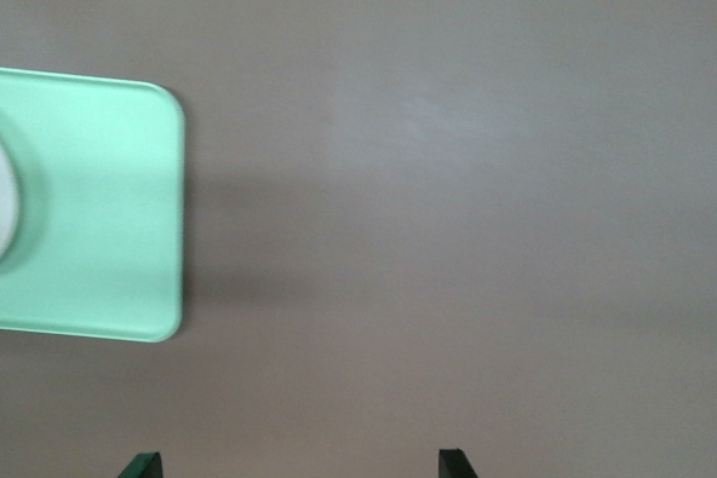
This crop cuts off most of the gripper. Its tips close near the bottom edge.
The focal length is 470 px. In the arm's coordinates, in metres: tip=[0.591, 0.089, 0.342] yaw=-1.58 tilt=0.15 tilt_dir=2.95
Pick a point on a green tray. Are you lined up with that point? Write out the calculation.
Green tray: at (91, 264)
Going straight down, the gripper lands at: (327, 259)
Gap right in the picture ≈ -0.251 m
Gap up in the picture ≈ -0.003 m
Picture right, in the arm's axes = (cos(yaw), sin(yaw)) = (cos(-1.58), sin(-1.58)) = (-0.009, -1.000)
Picture up, in the arm's axes = (-sin(yaw), cos(yaw)) = (1.000, -0.009)
Move = gap right × picture right + gap up × picture up = -0.251 × (-0.009, -1.000) + (-0.003) × (1.000, -0.009) = (-0.001, 0.251) m
New position = tip + move = (0.591, 0.089) + (-0.001, 0.251) = (0.590, 0.340) m
Distance to move = √((-0.001)² + 0.251²) = 0.251 m
Lined up (within 0.02 m)? 0.251 ≥ 0.02, so no
